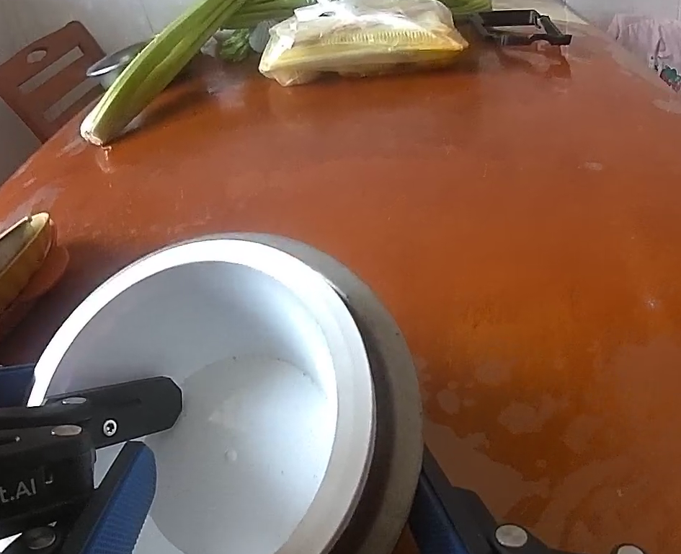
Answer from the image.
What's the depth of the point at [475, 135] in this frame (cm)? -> 32.1 cm
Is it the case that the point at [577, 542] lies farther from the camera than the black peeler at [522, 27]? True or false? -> false
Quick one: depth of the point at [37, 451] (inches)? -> 2.6 in
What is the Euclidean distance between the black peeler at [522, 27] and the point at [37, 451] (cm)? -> 71.4 cm
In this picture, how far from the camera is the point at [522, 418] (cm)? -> 16.0 cm
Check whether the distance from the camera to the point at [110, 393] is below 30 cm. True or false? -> true
